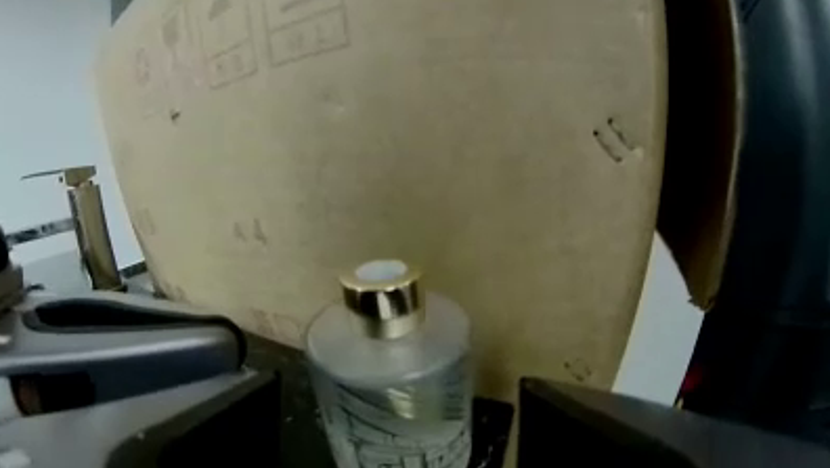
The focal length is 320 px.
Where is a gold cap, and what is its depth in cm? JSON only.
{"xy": [380, 290], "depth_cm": 9.4}
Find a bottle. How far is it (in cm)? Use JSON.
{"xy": [388, 353], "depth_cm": 9.3}
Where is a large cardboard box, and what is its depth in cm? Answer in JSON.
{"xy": [407, 51], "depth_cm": 12.9}
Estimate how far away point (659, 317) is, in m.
0.259
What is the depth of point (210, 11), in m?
0.157
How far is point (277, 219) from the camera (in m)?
0.197
